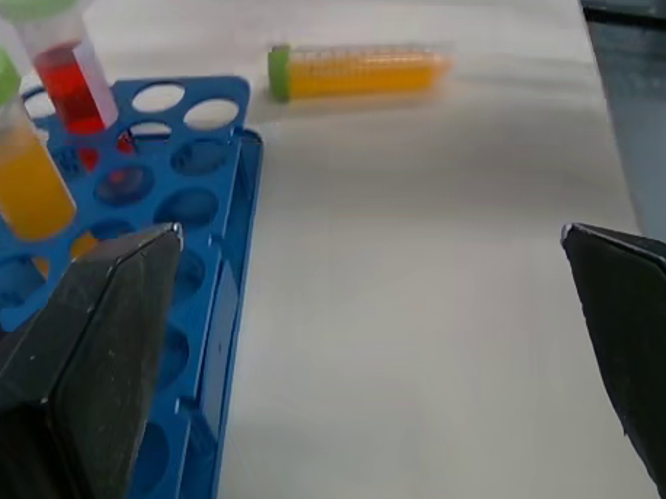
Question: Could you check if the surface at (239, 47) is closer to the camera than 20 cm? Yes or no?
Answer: no

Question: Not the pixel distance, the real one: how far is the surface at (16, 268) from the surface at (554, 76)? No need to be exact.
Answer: The surface at (554, 76) lies at a distance from the surface at (16, 268) of about 32 cm.

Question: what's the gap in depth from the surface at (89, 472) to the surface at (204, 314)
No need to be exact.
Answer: From the camera, the surface at (204, 314) is more distant than the surface at (89, 472) by 14 cm.

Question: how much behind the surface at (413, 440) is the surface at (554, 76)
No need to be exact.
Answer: The surface at (554, 76) is more remote from the camera than the surface at (413, 440) by 15 cm.

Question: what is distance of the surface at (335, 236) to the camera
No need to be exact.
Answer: By my estimate, the surface at (335, 236) is 28 cm from the camera.

